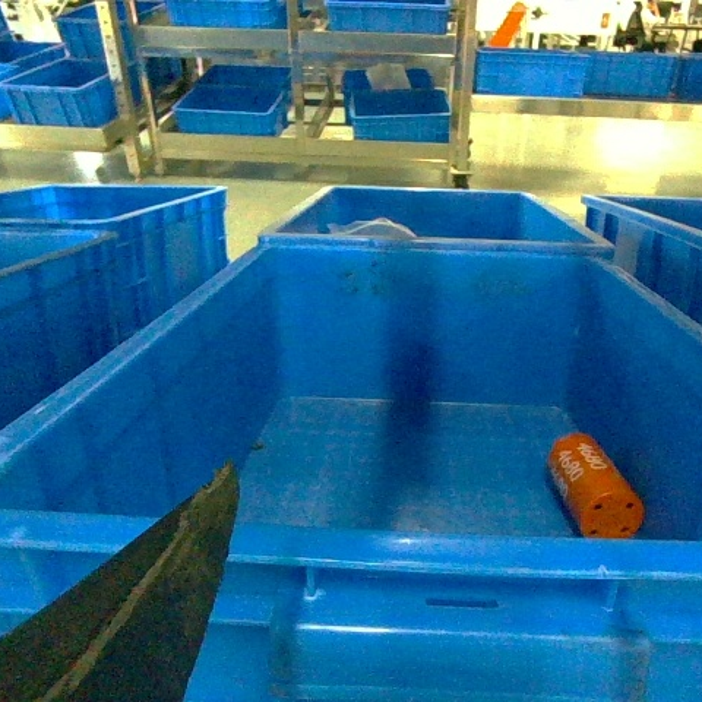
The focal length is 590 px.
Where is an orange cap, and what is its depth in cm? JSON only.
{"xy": [607, 511], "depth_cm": 39.0}
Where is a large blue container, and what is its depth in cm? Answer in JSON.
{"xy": [386, 386], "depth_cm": 59.3}
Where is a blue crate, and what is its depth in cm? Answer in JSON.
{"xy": [686, 247], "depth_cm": 63.6}
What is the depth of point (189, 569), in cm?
8.4
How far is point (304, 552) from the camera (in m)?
0.158
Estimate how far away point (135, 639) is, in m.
0.072
